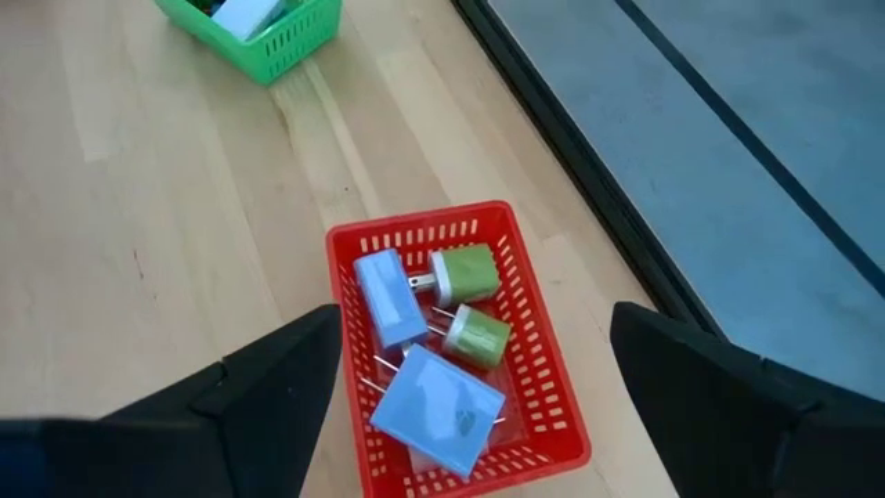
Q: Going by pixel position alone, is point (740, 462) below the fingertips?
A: yes
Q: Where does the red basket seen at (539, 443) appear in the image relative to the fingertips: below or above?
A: below
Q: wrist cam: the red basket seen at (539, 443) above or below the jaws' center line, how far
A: down 14.2 cm
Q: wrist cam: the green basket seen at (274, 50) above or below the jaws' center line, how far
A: up 7.7 cm
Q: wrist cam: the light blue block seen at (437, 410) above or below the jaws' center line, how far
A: down 9.9 cm
